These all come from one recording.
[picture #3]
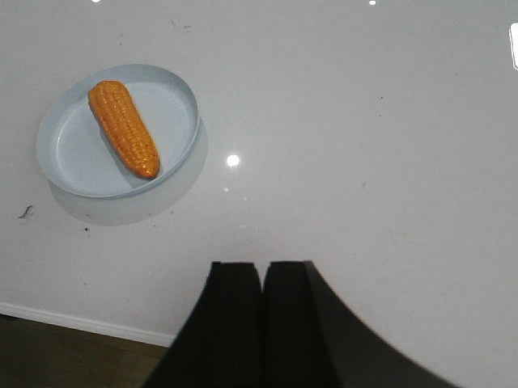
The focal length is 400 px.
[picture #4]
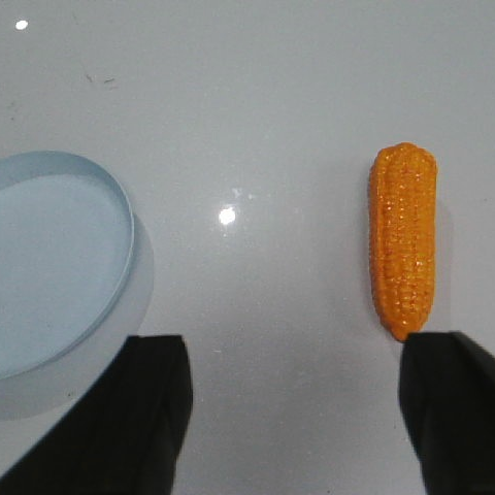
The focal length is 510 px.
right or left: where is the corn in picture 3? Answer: left
